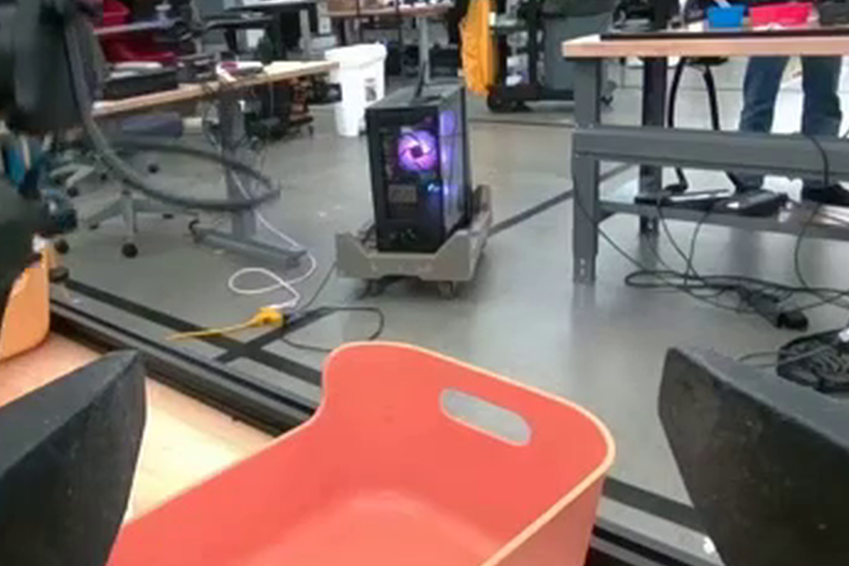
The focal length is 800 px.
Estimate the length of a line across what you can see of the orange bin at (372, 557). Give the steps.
Real span ~ 16.5 cm
Opposite edges: (148, 513), (594, 513)
Span in the image = 594 - 148 = 446 px
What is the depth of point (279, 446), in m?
0.352
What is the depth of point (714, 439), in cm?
9.4
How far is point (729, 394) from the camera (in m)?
0.091
